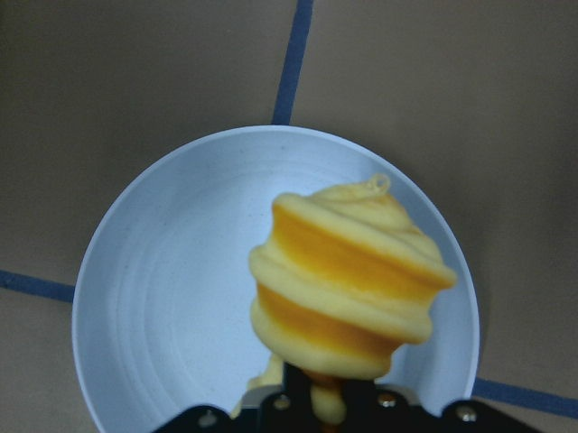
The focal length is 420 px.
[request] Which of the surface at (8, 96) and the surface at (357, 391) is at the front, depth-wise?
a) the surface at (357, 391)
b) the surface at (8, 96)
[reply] a
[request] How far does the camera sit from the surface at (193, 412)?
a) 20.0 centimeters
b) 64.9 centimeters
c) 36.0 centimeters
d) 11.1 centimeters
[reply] d
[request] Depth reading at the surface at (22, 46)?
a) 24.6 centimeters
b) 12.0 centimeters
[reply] a
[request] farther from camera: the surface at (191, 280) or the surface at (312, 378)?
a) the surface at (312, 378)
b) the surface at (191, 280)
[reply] b
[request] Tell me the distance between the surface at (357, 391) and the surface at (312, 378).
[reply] 1.4 centimeters
